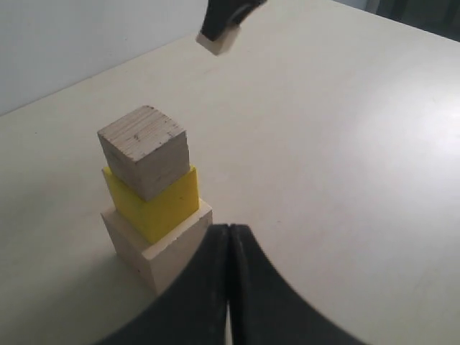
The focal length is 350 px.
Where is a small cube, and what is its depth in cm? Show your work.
Pixel: (144, 144)
Endpoints: (127, 115), (168, 185)
Size in the image = sqrt((168 - 127)^2 + (185 - 115)^2) = 81 px
Real size ≈ 6.6 cm
Depth = focal length * real size / size in the image = 350 * 6.6 / 81 = 28.5 cm
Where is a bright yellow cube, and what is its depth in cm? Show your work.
Pixel: (155, 217)
Endpoints: (115, 205), (198, 205)
Size in the image = 198 - 115 = 83 px
Real size ≈ 8.0 cm
Depth = focal length * real size / size in the image = 350 * 8.0 / 83 = 33.7 cm
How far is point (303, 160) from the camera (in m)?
0.53
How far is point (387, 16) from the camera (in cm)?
205.1
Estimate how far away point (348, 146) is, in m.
0.55
